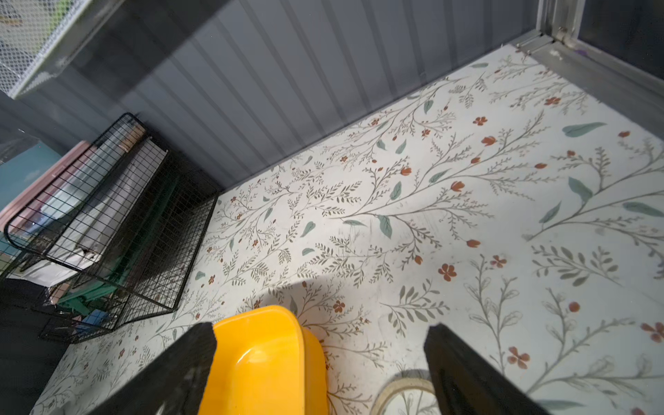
Q: What's the approach-axis offset to the floral-printed table covering at 473,212 from the fingertips?
[A] 28.8 cm
[B] 17.1 cm
[C] 48.6 cm
[D] 10.2 cm
A: [B] 17.1 cm
Q: How far does the floral-printed table covering at 473,212 sit to either side of the jaws?
[A] left by 17.2 cm
[B] right by 17.2 cm
A: [B] right by 17.2 cm
